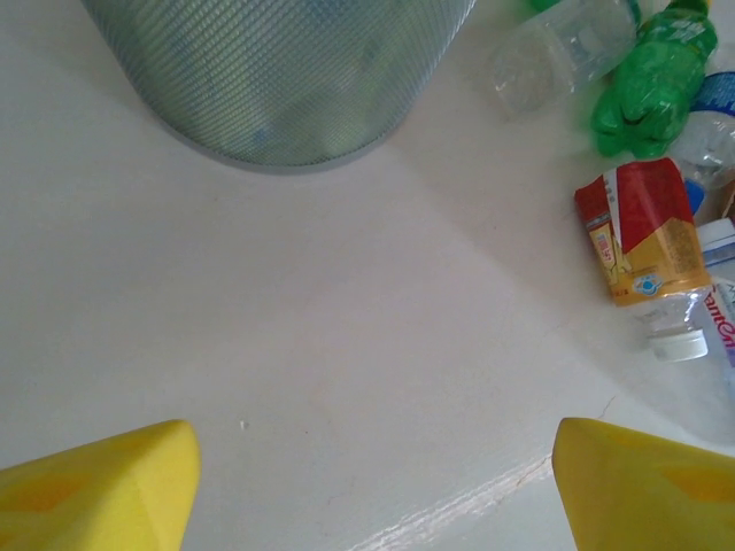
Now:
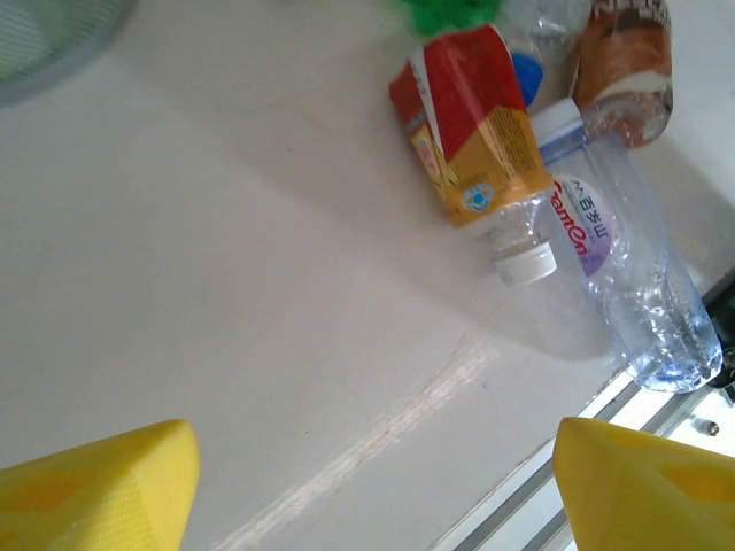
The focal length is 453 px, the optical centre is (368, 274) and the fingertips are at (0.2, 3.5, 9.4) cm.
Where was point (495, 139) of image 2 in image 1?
[668, 242]
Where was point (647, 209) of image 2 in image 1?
out of view
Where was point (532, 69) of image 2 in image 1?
[696, 192]
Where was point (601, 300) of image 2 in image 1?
out of view
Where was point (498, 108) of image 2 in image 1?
[673, 219]
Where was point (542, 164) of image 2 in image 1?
[704, 266]
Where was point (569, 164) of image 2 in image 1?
[722, 270]
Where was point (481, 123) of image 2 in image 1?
[658, 228]
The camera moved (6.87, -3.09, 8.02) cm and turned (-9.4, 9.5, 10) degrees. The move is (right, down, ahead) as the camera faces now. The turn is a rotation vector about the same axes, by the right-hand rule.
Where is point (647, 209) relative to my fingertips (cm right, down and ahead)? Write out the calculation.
Match in image 1: out of view, so can't triangulate
Depth by eye: about 26.6 cm
Right of the camera: about 16.6 cm
Down from the camera: about -3.9 cm
Offset = (right, down, depth) - fingertips = (16.6, -3.9, 26.6) - (0.2, 3.5, 9.4) = (16.4, -7.4, 17.2) cm
Between the fingers? no
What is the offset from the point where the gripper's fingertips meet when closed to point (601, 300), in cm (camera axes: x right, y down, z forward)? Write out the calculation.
Match in image 1: out of view, so can't triangulate
Depth by eye: about 27.7 cm
Right of the camera: about 14.4 cm
Down from the camera: about 1.6 cm
Offset = (right, down, depth) - fingertips = (14.4, 1.6, 27.7) - (0.2, 3.5, 9.4) = (14.2, -1.9, 18.3) cm
Between the fingers? no
